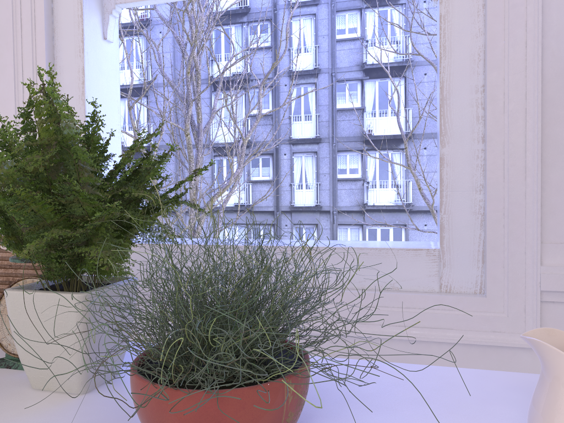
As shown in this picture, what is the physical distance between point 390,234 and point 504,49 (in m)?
3.45

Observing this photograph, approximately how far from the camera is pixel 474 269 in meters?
1.19

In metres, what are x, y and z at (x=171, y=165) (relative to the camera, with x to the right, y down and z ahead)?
(-1.15, -0.48, 5.07)

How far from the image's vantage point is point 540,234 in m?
1.10

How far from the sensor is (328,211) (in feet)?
15.2

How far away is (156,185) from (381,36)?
160 inches

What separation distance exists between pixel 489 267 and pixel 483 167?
241 millimetres

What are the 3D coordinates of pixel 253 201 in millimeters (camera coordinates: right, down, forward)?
(-286, -95, 4839)

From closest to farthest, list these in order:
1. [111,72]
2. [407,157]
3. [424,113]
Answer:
[111,72]
[407,157]
[424,113]

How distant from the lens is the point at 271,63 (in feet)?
15.5

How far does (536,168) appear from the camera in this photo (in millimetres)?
1099

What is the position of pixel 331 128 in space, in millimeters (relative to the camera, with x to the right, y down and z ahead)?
(469, -780, 4599)

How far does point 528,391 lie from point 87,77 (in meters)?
1.40

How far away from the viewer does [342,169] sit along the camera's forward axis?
15.0 feet

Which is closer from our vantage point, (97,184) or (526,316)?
(97,184)

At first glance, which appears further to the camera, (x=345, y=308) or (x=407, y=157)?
(x=407, y=157)

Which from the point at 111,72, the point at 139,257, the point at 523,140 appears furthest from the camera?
the point at 111,72

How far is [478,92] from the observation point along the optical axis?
3.85 ft

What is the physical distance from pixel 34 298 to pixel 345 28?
4.29 metres

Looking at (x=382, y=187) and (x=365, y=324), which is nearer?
(x=365, y=324)

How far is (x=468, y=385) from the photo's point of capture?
32.3 inches

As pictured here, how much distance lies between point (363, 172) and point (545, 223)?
3.45 meters

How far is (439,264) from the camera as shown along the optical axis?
3.98ft
